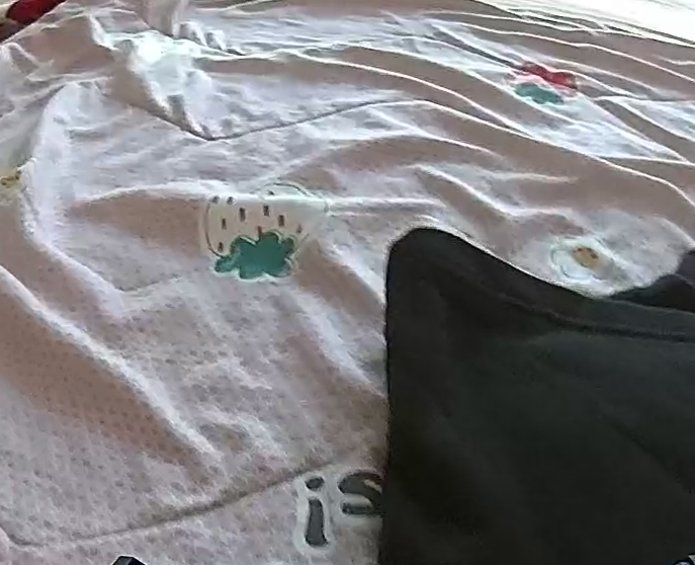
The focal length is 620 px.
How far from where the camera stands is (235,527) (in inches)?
6.96

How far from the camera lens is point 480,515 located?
6.26 inches

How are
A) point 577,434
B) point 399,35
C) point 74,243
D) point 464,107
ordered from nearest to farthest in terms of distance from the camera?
point 577,434 < point 74,243 < point 464,107 < point 399,35

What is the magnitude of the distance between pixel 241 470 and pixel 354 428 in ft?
0.130

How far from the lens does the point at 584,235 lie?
294mm

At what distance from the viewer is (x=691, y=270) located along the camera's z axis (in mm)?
249

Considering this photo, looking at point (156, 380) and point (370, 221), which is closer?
point (156, 380)

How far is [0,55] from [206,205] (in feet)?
0.958

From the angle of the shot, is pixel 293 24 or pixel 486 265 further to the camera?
pixel 293 24

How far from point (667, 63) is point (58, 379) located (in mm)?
527

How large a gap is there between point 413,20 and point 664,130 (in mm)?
230

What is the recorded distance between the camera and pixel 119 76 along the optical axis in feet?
1.332

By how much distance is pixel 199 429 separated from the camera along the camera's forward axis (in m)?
0.206

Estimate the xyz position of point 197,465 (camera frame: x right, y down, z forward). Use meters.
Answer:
(-0.050, 0.058, 0.195)

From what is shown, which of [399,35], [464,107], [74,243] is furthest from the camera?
[399,35]

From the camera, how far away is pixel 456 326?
20.1 cm

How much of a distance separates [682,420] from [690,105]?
1.187 feet

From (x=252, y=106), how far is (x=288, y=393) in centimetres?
23.0

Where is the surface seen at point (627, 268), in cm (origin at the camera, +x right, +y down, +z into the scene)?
(13.3, -1.0, 27.8)

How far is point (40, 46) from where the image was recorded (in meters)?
0.442

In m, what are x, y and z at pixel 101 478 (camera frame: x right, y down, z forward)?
(-0.083, 0.062, 0.190)

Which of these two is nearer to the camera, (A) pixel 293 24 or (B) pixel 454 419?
(B) pixel 454 419

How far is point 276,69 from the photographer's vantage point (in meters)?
0.423
